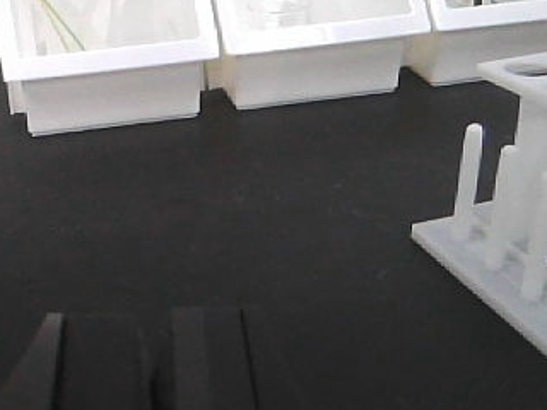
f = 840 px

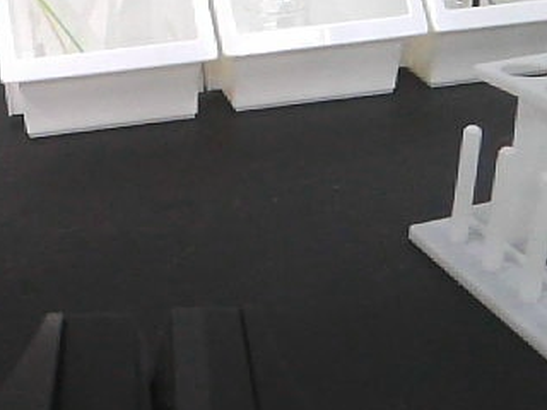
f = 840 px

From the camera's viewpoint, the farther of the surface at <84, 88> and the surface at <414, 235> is the surface at <84, 88>.
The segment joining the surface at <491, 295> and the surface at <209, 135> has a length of 25.5 centimetres.
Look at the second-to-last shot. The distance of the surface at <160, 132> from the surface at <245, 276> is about 20.1 centimetres.
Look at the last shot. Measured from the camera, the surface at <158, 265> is 47.1 centimetres away.
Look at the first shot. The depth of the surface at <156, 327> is 42.0 centimetres.
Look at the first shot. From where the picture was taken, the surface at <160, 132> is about 62.7 centimetres away.
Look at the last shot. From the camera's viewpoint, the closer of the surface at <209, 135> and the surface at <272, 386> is the surface at <272, 386>.
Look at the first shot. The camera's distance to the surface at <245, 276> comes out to 46.2 centimetres.
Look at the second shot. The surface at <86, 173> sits 56.9 centimetres from the camera.
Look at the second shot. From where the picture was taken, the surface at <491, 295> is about 44.1 centimetres away.
